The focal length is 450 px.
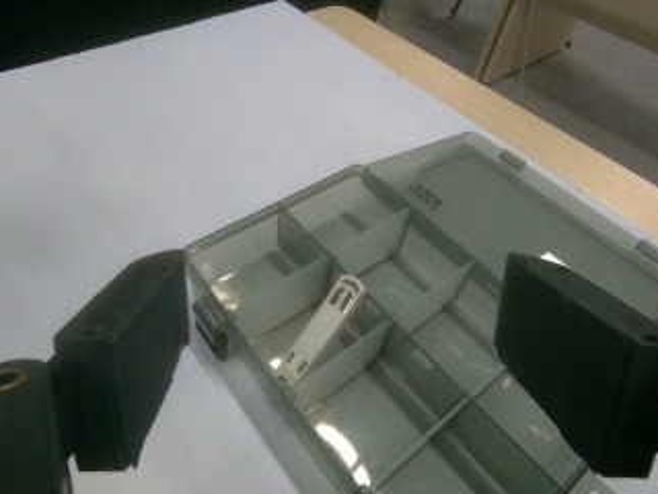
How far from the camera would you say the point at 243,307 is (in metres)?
0.217

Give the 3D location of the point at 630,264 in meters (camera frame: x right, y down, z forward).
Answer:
(0.201, 0.012, 0.311)

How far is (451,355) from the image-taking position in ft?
0.844

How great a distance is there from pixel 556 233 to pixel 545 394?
0.895 feet

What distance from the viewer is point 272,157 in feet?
1.150

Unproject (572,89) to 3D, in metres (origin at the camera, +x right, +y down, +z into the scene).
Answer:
(0.950, -0.616, 1.802)

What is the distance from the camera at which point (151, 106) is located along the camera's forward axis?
376 mm

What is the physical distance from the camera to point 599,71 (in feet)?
6.284

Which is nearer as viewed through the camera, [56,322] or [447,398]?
[447,398]

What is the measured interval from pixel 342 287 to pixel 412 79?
33.7 cm

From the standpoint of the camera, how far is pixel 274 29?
0.480m

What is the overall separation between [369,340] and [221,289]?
0.325ft

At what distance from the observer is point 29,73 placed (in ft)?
1.266

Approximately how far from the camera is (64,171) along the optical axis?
12.43 inches

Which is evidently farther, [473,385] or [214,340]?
[473,385]

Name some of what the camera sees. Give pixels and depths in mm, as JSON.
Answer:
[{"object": "box", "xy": [527, 206], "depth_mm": 339}, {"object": "white clip", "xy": [325, 332], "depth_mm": 222}]

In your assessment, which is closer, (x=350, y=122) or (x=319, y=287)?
(x=319, y=287)

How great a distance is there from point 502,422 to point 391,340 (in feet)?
0.238
